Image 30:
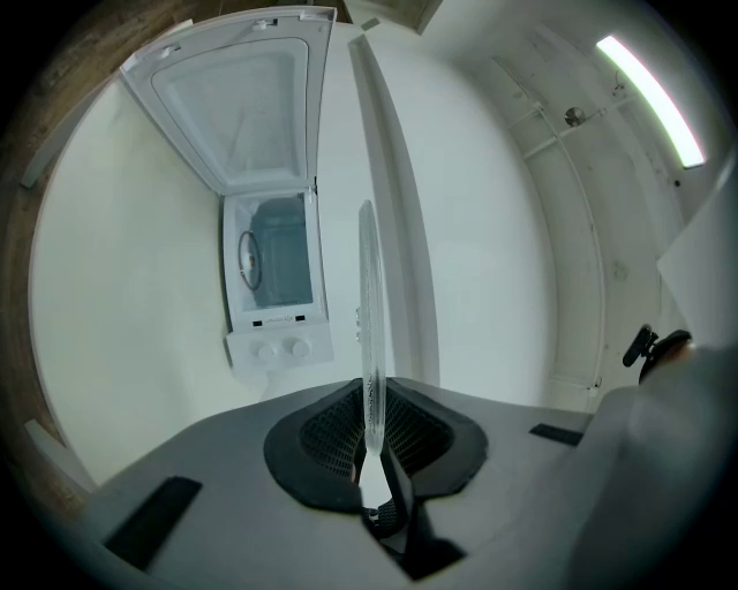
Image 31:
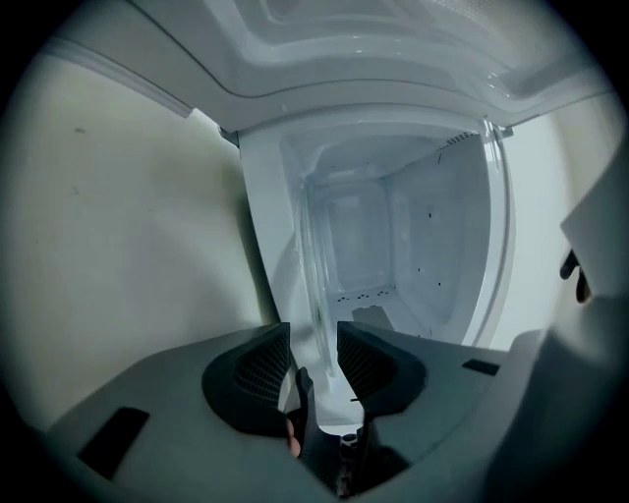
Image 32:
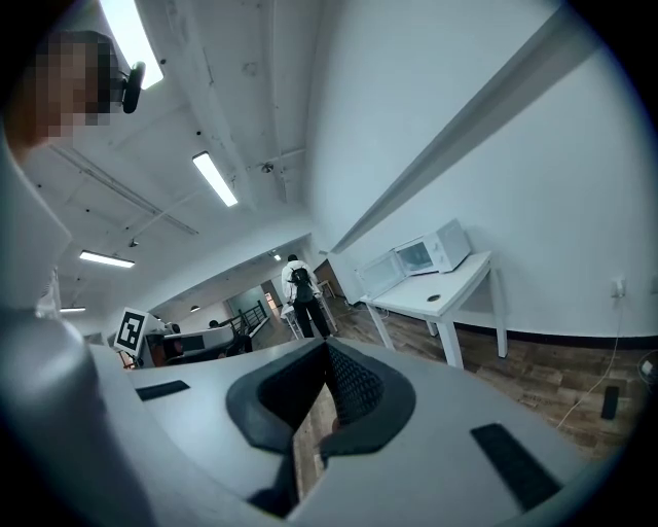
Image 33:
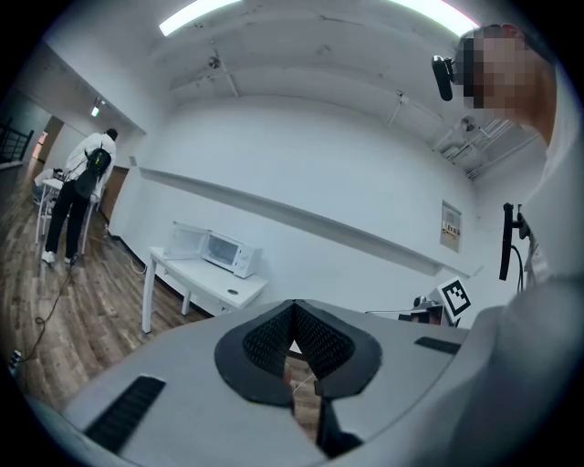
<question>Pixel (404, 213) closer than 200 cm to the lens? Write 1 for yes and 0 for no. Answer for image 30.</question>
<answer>1</answer>
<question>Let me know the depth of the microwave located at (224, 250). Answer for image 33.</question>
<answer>about 133.4 cm</answer>
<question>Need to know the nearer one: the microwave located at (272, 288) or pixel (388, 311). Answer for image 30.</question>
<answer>the microwave located at (272, 288)</answer>
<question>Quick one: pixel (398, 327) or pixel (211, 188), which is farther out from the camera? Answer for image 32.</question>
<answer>pixel (211, 188)</answer>
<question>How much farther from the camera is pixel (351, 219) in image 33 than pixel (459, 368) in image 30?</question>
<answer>45.5 cm</answer>
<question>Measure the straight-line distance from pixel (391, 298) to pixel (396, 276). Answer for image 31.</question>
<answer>about 5.8 cm</answer>
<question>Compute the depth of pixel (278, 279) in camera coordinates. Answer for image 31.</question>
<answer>about 11.5 cm</answer>
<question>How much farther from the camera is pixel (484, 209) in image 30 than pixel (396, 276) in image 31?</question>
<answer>56.0 cm</answer>
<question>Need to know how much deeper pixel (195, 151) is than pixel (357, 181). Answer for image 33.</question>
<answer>about 21.6 cm</answer>
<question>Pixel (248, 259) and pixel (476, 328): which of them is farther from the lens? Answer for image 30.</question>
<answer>pixel (476, 328)</answer>
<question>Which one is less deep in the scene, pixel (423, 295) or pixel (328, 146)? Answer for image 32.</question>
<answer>pixel (423, 295)</answer>
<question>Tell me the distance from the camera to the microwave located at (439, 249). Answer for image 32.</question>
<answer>about 78.1 cm</answer>
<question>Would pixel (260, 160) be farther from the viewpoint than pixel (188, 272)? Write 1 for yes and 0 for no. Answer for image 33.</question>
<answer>1</answer>
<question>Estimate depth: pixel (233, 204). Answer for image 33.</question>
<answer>about 150.9 cm</answer>
